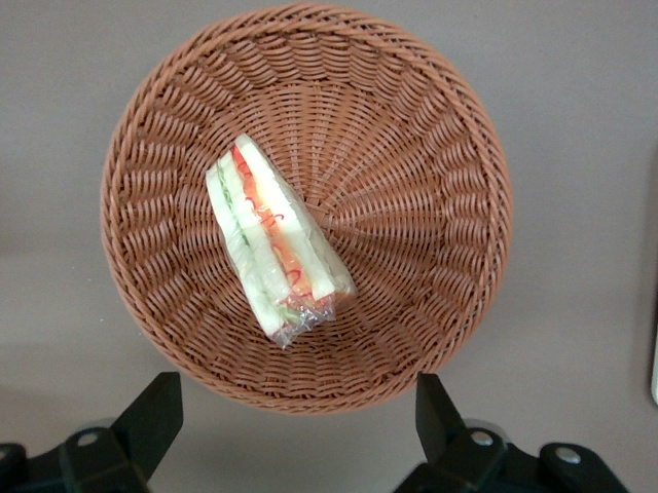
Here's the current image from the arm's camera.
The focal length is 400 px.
Question: What distance separates the sandwich at pixel (x=276, y=248) from the camera?
Answer: The depth is 0.235 m.

Question: How far are the spot at pixel (x=507, y=366) and the reddish-brown wicker basket at pixel (x=433, y=204) from each other?
Answer: Somewhere around 0.166 m.

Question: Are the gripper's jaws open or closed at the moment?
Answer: Open

Question: Of the spot at pixel (x=167, y=92) and the spot at pixel (x=393, y=361), which lies nearer to the camera?
Answer: The spot at pixel (x=167, y=92) is closest.

Question: Quick one: depth of the reddish-brown wicker basket at pixel (x=433, y=204)?
Answer: I'd estimate 0.317 m.

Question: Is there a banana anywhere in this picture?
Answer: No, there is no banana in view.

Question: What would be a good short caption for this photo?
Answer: Wrapped sandwich in a round wicker basket

